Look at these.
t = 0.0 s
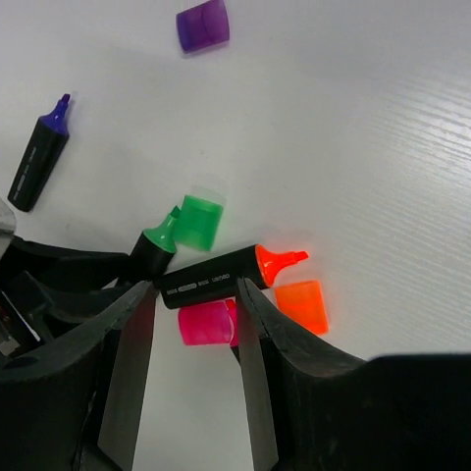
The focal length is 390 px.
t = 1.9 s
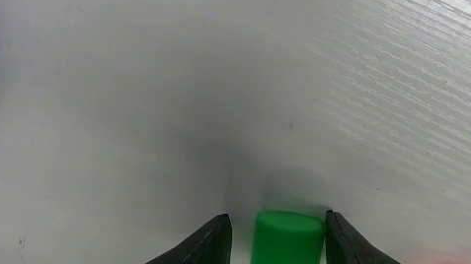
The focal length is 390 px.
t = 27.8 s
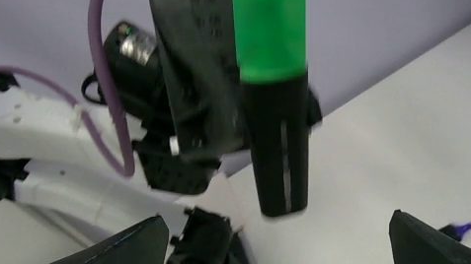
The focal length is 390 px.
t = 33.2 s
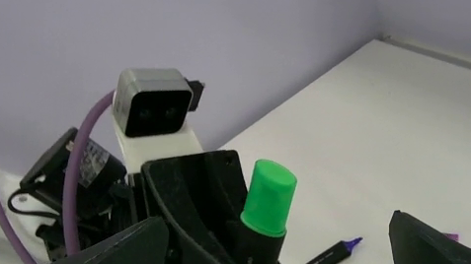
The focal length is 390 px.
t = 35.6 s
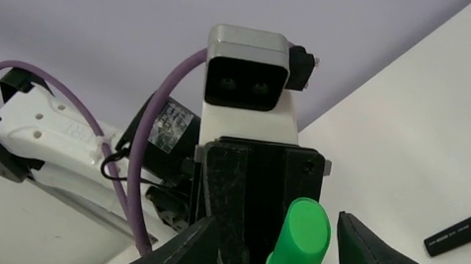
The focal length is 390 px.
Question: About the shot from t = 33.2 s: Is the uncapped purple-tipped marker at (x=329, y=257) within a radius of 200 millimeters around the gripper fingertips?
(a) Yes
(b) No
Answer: b

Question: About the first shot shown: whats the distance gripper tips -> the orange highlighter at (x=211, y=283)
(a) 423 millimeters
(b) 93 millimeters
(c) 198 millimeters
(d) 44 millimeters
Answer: b

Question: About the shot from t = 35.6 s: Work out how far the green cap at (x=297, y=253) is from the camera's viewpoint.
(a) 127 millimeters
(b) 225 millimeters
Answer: a

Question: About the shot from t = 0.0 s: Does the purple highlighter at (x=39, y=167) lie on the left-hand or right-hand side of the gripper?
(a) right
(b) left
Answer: b

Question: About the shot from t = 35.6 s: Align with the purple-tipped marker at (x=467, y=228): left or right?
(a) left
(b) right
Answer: b

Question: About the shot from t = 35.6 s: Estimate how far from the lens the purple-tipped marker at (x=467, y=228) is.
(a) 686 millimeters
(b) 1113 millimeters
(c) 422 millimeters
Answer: c

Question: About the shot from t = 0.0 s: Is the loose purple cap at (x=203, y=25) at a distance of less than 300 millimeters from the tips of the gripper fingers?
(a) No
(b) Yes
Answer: b

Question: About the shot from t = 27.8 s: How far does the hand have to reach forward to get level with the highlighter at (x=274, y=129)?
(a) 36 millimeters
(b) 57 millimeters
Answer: a

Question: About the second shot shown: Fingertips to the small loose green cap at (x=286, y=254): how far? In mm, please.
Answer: 17 millimeters

